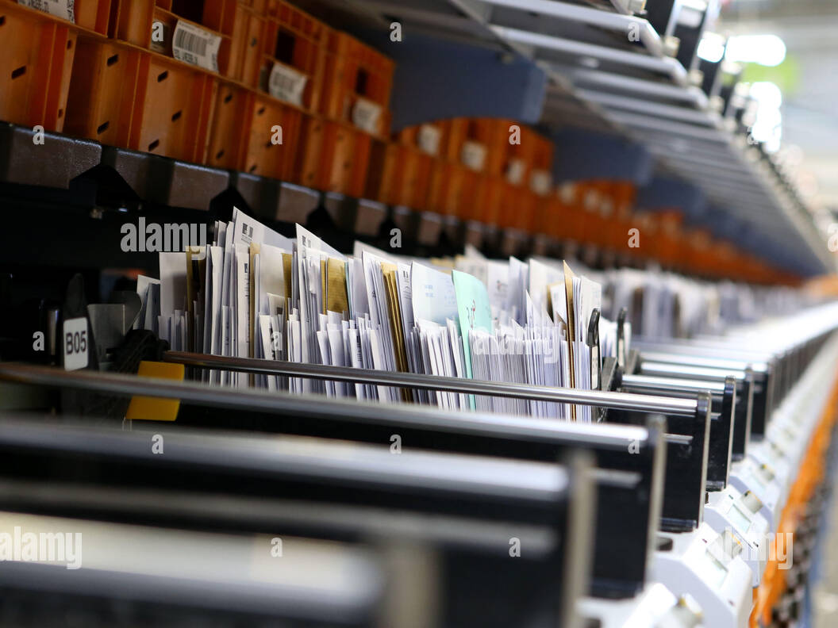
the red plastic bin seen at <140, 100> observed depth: 2.16 metres
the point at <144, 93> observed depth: 2.16 metres
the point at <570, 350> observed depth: 2.10 metres
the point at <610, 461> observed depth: 1.67 metres
